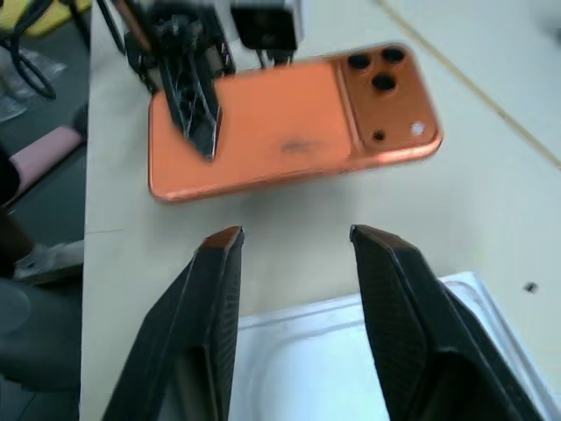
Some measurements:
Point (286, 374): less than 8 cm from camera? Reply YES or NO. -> NO
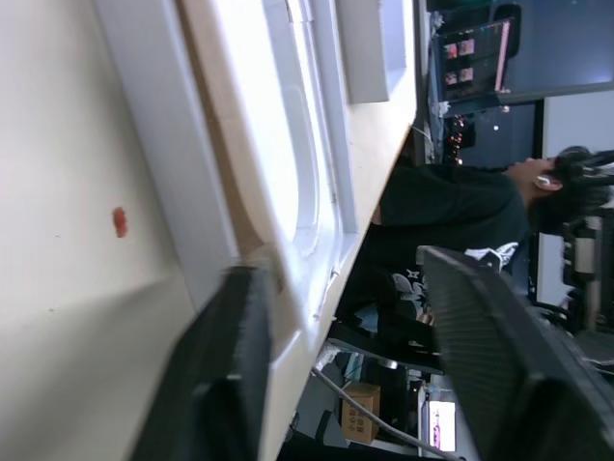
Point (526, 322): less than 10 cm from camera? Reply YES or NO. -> YES
